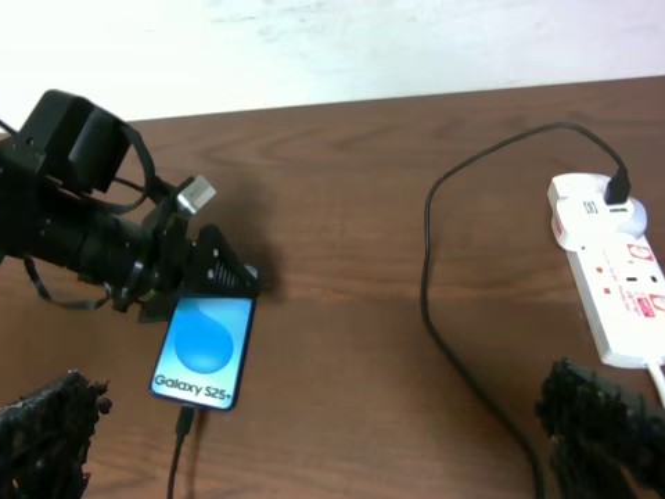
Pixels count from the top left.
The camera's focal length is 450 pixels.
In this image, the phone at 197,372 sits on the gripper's left.
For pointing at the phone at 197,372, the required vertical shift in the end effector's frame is down.
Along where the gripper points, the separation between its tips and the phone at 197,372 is 25.5 cm.
